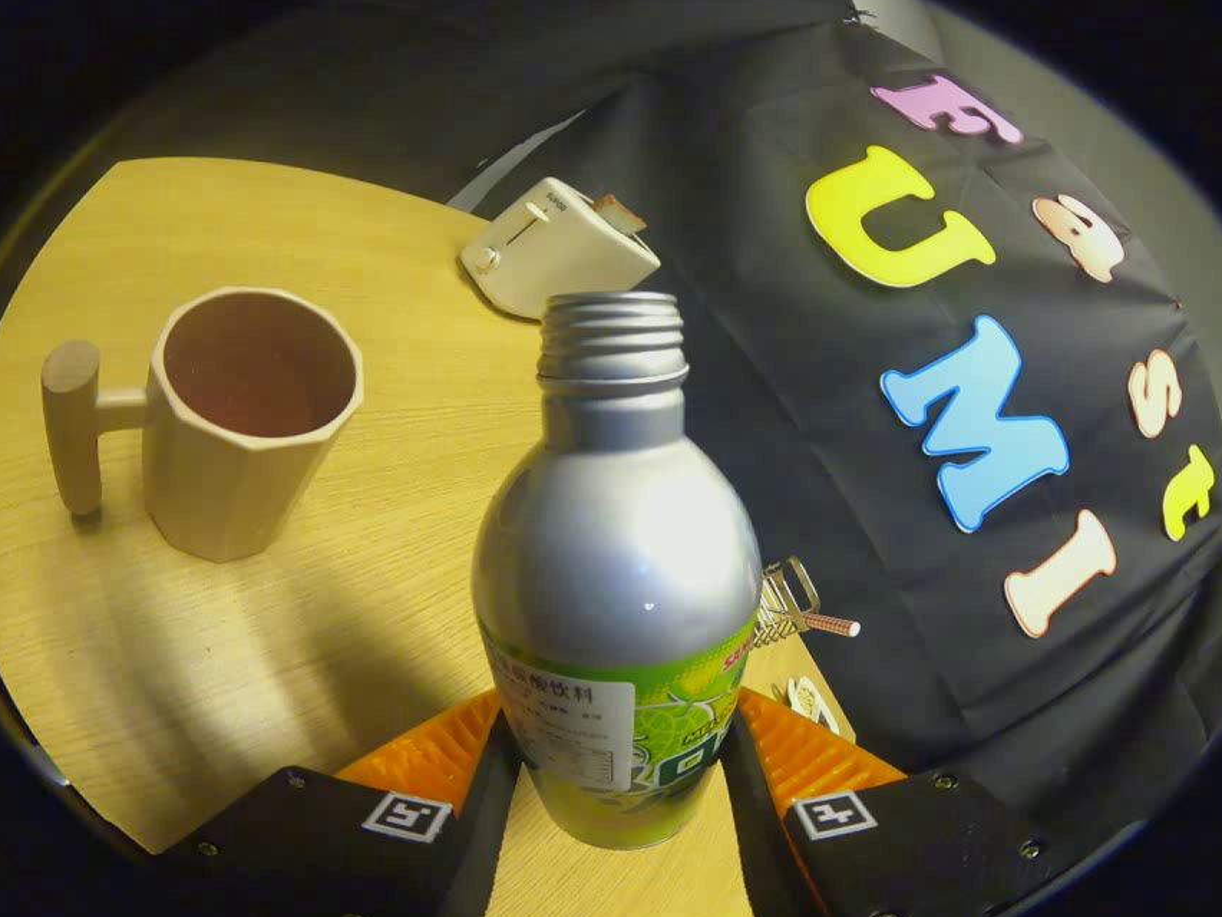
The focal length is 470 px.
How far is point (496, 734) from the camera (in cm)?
11.3
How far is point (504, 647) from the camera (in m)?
0.088
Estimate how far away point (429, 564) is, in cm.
28.5
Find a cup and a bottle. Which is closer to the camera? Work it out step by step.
Cup: at (243, 406), depth ≈ 18.2 cm
Bottle: at (618, 557), depth ≈ 7.7 cm
Depths: 7.7 < 18.2
Closer to the camera: bottle
